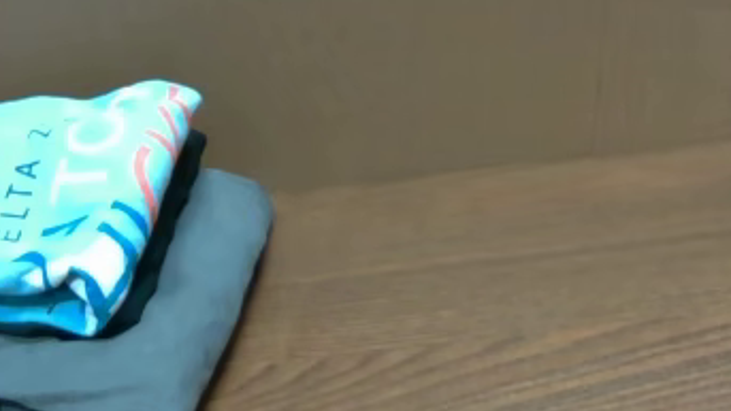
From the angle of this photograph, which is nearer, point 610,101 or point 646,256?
point 646,256

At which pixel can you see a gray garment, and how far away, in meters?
(105,369), 0.317 meters

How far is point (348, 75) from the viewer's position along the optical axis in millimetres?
583

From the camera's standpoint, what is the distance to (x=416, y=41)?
57.4 centimetres

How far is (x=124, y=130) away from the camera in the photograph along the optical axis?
16.21 inches

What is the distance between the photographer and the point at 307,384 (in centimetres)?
38.0

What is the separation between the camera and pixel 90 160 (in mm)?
392

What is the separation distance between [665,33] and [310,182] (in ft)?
1.074

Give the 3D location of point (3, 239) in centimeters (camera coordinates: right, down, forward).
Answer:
(-17.9, 1.7, 34.5)

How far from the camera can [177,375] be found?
1.057 ft

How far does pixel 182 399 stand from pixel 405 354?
134 millimetres

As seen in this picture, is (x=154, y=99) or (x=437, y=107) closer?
(x=154, y=99)

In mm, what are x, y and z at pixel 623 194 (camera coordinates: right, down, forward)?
(206, -8, 550)

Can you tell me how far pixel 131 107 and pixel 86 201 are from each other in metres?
0.090

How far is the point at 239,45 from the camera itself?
1.856 ft

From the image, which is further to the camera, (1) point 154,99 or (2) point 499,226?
(2) point 499,226

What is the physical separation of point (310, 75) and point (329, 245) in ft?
0.487

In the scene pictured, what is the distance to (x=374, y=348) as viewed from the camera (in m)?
0.403
